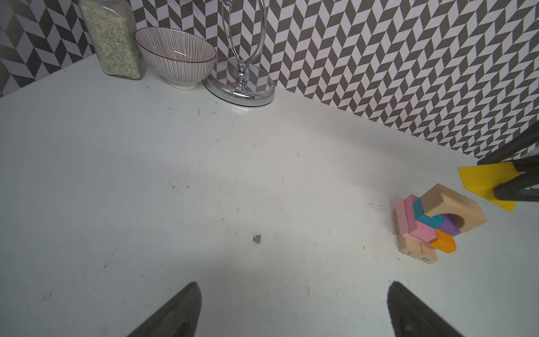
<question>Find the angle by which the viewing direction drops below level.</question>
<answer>44 deg</answer>
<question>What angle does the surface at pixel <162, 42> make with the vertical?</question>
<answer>14 deg</answer>
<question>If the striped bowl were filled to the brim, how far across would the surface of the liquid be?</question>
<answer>10.6 centimeters</answer>
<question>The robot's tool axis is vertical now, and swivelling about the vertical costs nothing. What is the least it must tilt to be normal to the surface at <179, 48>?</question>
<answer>72 deg</answer>
